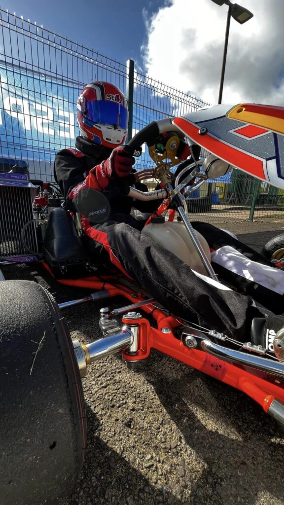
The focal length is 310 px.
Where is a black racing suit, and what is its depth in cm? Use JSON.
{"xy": [148, 252], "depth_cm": 101.9}
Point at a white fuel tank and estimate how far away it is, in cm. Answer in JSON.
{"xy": [178, 242], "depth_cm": 114.0}
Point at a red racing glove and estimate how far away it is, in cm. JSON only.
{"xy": [119, 163], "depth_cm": 125.5}
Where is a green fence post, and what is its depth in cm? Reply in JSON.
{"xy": [130, 96], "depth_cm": 311.8}
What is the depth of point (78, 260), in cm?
135.0
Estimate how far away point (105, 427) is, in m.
0.83
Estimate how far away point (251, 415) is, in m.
0.87
